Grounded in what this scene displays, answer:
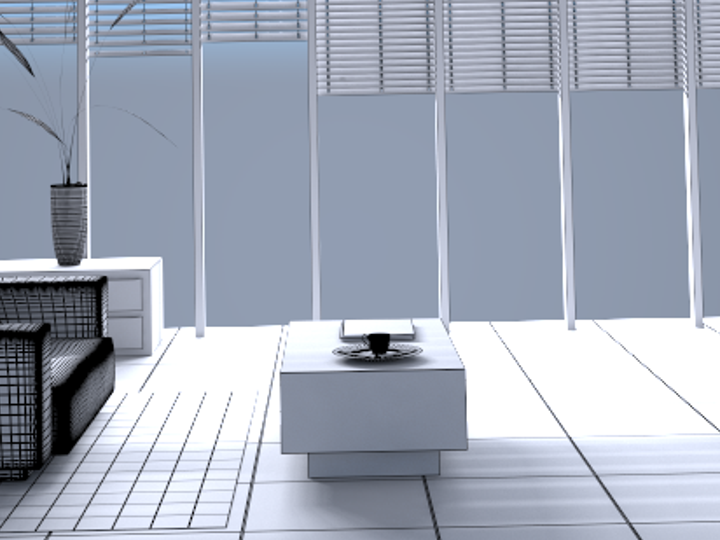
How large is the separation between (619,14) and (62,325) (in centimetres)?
380

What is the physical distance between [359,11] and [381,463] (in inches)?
148

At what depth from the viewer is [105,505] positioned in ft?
17.5

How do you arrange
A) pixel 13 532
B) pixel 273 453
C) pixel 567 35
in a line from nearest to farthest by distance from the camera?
pixel 13 532 → pixel 273 453 → pixel 567 35

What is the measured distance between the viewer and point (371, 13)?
878cm

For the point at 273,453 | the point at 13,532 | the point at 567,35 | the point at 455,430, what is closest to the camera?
the point at 13,532

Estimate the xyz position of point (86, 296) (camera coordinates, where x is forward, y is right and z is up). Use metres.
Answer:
(6.89, -1.20, -0.11)

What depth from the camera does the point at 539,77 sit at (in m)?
8.82

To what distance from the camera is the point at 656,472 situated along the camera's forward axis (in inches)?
223

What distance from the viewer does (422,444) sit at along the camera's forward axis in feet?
18.2

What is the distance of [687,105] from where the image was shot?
8748 millimetres

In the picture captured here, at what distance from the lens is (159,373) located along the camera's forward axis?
776 cm

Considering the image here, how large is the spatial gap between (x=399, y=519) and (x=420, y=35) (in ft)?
13.9

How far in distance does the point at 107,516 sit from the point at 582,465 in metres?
1.72

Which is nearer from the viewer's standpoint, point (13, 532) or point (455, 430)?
point (13, 532)

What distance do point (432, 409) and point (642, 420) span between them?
52.3 inches

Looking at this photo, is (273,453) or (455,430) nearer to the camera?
(455,430)

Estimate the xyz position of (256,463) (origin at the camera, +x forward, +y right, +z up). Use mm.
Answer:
(5899, -384, -699)

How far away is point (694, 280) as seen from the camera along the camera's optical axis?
886 centimetres

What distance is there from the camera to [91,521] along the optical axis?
5.14 metres

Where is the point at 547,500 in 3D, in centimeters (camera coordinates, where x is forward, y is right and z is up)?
(531, 62, -75)

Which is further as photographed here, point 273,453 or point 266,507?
point 273,453

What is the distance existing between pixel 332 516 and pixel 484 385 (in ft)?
7.40
